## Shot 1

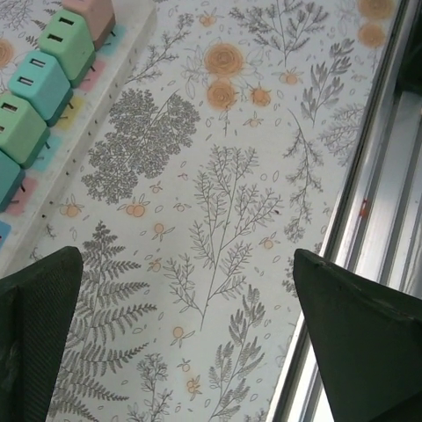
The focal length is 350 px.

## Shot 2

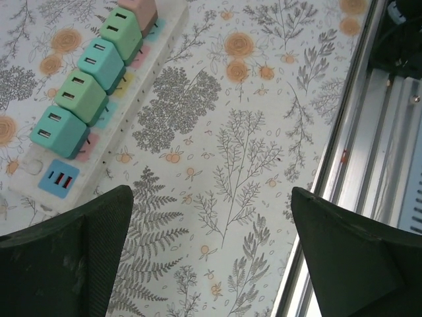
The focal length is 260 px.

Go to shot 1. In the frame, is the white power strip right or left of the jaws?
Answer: left
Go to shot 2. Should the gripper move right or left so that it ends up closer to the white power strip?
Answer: left
